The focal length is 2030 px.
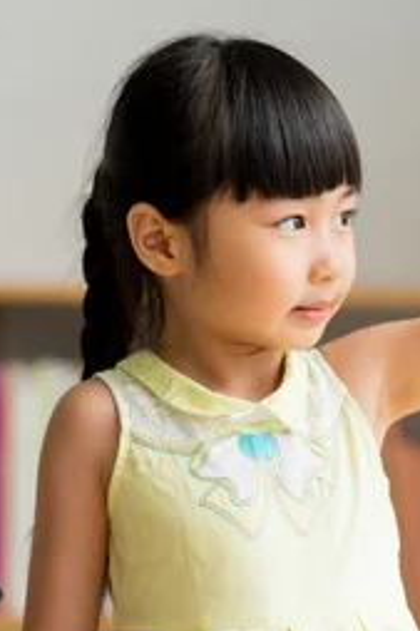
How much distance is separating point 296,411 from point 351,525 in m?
0.10

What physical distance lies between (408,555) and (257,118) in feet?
4.92

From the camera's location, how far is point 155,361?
1542mm

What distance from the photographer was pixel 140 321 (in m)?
1.65

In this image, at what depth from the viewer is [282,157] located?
1484 mm

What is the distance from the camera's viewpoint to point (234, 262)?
1477mm

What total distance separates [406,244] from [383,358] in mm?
1534

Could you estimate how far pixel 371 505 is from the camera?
60.3 inches

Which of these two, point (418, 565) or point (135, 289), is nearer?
point (135, 289)

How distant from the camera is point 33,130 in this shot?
321cm

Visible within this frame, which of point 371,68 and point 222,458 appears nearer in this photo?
point 222,458

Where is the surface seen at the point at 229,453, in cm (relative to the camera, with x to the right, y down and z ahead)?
(1, 10, 149)

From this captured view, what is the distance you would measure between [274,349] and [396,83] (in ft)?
5.56

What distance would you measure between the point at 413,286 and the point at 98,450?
1.56 metres

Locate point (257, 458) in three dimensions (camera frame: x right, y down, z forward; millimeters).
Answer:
(35, 105, 1494)

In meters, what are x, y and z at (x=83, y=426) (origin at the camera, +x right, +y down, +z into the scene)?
(-0.09, 0.08, 1.48)

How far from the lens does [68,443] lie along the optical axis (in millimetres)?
1478

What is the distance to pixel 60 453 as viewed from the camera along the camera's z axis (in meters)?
1.48

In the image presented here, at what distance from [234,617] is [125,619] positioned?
0.30ft

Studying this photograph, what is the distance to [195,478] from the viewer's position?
57.9 inches

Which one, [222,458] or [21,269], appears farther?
[21,269]
